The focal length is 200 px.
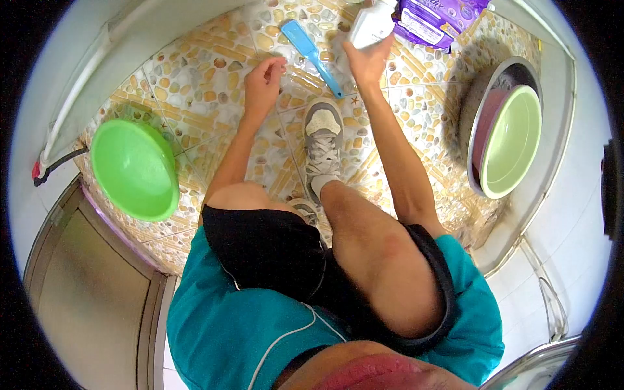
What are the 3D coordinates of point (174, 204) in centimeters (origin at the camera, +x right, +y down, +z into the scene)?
(-37.7, 3.6, 44.9)

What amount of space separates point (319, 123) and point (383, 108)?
0.175 m

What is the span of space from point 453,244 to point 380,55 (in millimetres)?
343

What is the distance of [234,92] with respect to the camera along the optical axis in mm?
420

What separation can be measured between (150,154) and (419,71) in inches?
30.75

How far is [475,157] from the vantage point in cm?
46.8

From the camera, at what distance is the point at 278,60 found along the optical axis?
0.332 metres

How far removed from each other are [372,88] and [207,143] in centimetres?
44.5

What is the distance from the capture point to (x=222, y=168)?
342mm

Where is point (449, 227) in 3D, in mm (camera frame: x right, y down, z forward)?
(754, 202, 896)

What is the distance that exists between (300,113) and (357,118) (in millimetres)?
151

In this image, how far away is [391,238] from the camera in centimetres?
20.4

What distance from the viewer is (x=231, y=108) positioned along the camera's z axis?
17.41 inches

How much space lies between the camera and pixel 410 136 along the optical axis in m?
0.553

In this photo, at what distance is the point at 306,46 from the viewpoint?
1.130 ft

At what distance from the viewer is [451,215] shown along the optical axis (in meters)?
0.845

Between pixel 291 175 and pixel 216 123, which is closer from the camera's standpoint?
pixel 216 123

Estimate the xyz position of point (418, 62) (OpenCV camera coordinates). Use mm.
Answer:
(285, -348, 400)

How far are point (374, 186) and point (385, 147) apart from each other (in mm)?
340
